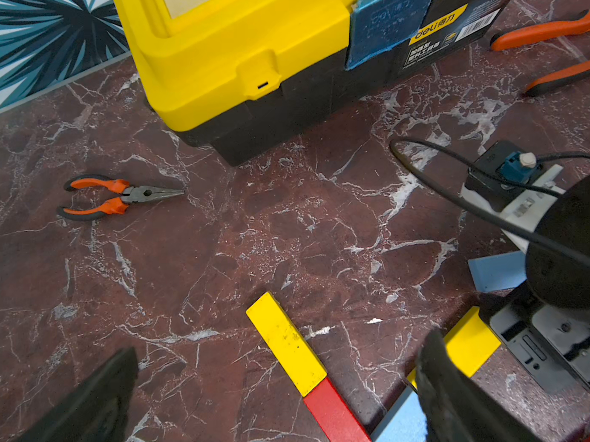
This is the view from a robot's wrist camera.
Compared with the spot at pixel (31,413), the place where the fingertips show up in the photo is higher.
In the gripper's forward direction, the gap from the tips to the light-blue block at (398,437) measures 7.0 cm.
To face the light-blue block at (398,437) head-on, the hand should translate 10.7 cm to the right and 19.6 cm down.
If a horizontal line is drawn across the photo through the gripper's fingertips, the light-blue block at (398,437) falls below it.
